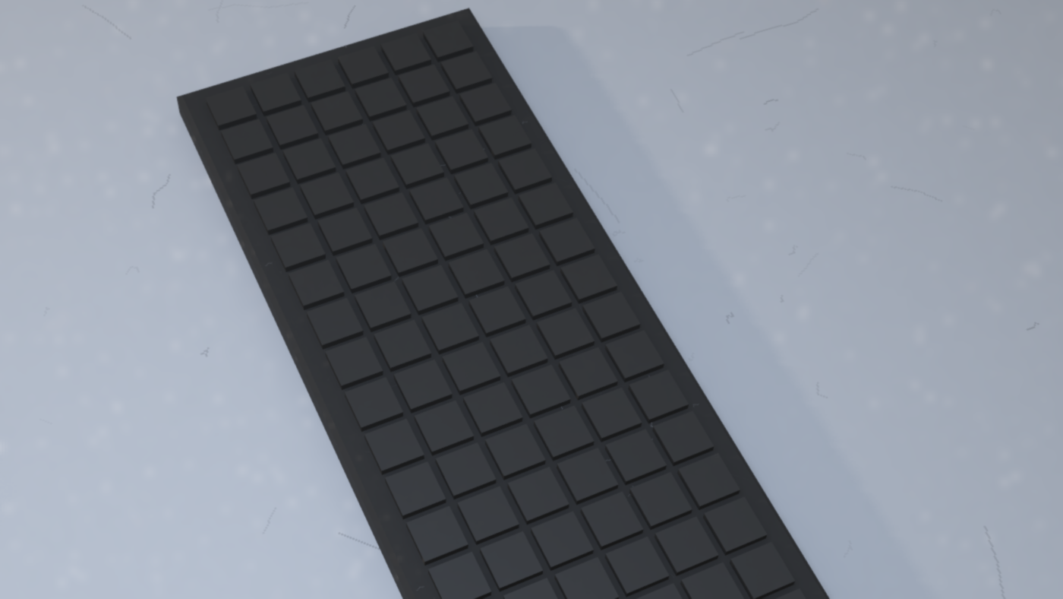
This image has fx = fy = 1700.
[request] Quick sanity check: point (459, 474) more than 9.8 inches out from the camera? (Y/N)
[reply] Y
[request] What's the distance to the keyboard at (479, 334) from the camera position? Answer in a sentence.
[reply] It's 24.8 inches away.
[request] how far away is point (375, 266) from the camera in this shot
Tell me briefly.
[reply] 25.3 inches or so.
[request] Distance of point (749, 144) from the lens? Answer in a sentence.
[reply] The depth is 27.8 inches.
[request] camera to point (445, 410) distance pls
Tell me briefly.
[reply] 23.9 inches from the camera.
